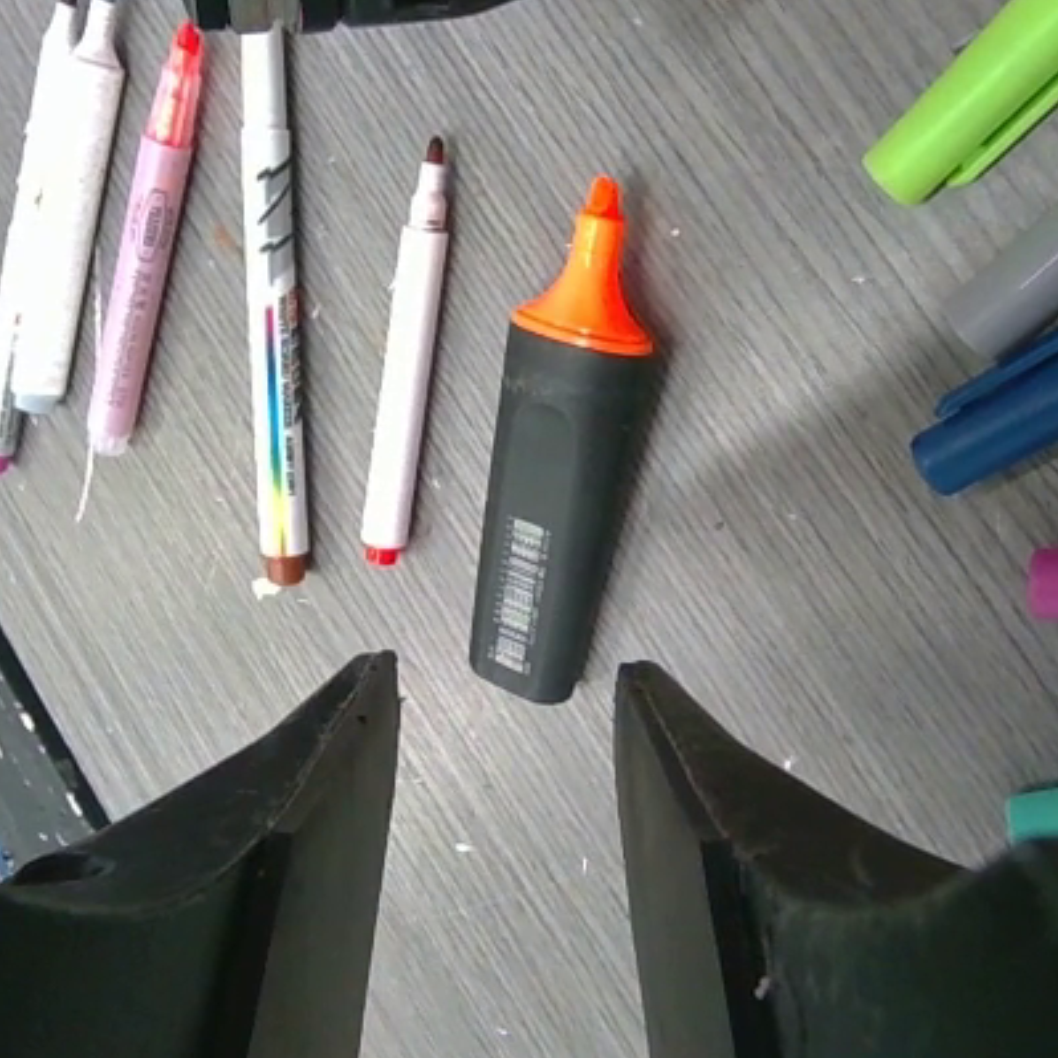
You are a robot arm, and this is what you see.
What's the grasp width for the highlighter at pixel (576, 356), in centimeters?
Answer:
2.5cm
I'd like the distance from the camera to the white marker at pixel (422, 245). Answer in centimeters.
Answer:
20.0cm
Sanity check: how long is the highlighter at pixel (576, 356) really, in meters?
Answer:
0.099m
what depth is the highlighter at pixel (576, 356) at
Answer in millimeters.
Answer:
179mm
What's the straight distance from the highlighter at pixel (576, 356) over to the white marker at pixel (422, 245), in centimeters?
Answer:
4.3cm
